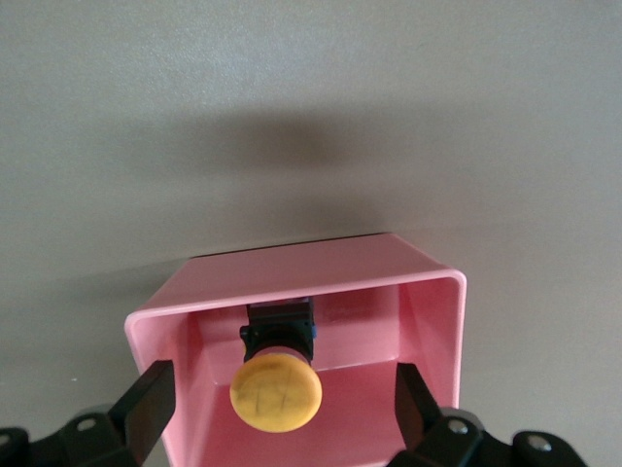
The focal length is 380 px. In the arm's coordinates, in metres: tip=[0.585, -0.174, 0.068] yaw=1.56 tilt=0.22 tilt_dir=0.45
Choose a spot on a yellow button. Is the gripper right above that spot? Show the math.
Yellow button: at (276, 390)
Spot straight below the gripper: (288, 372)
Error right in the picture ≈ -0.006 m
Error up in the picture ≈ 0.000 m
Picture right, in the arm's axes = (cos(yaw), sin(yaw)) = (cos(1.56), sin(1.56)) = (0.011, 1.000)
Picture up, in the arm's axes = (-sin(yaw), cos(yaw)) = (-1.000, 0.011)
Move = error right × picture right + error up × picture up = -0.006 × (0.011, 1.000) + 0.000 × (-1.000, 0.011) = (0.000, -0.006) m
Goal = tip + move = (0.585, -0.174) + (0.000, -0.006) = (0.585, -0.180) m
Length of the move = √(0.000² + (-0.006)²) = 0.006 m
Lined up (within 0.02 m)? 0.006 < 0.02, so yes
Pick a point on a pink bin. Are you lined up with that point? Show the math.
Pink bin: at (427, 292)
Spot straight below the gripper: (288, 372)
Error right in the picture ≈ 0.074 m
Error up in the picture ≈ 0.018 m
Picture right, in the arm's axes = (cos(yaw), sin(yaw)) = (cos(1.56), sin(1.56)) = (0.011, 1.000)
Picture up, in the arm's axes = (-sin(yaw), cos(yaw)) = (-1.000, 0.011)
Move = error right × picture right + error up × picture up = 0.074 × (0.011, 1.000) + 0.018 × (-1.000, 0.011) = (-0.017, 0.074) m
Goal = tip + move = (0.585, -0.174) + (-0.017, 0.074) = (0.568, -0.100) m
Length of the move = √((-0.017)² + 0.074²) = 0.076 m
Lined up (within 0.02 m)? 0.076 ≥ 0.02, so no
